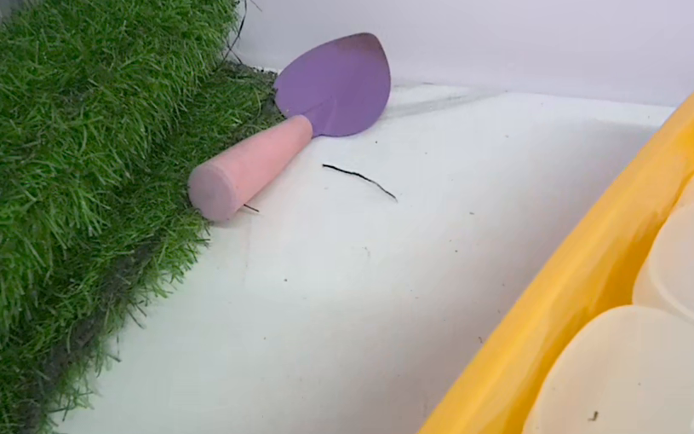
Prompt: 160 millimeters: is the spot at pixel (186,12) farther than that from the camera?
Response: Yes.

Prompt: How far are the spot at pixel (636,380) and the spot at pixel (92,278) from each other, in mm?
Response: Around 191 millimeters, point to point.

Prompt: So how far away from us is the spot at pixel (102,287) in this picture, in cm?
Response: I'd estimate 21.8 centimeters.

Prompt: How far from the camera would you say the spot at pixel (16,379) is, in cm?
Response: Roughly 18.4 centimeters from the viewpoint.

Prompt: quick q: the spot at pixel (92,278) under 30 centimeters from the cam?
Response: Yes.

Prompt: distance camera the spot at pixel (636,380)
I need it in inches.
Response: Its depth is about 6.8 inches.

